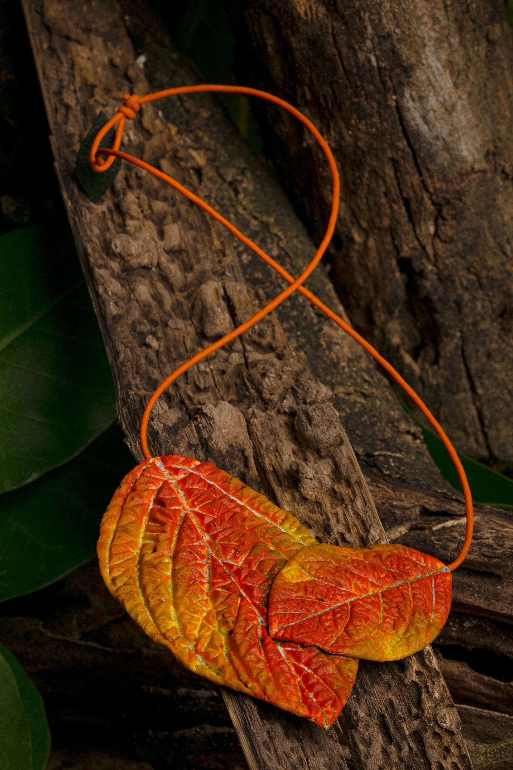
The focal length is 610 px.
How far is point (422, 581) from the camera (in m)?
0.257
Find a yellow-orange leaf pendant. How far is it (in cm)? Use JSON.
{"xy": [215, 582], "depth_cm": 25.7}
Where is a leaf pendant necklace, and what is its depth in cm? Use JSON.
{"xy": [255, 546], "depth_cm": 26.4}
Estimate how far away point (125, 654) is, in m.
0.357
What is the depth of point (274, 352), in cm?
33.7
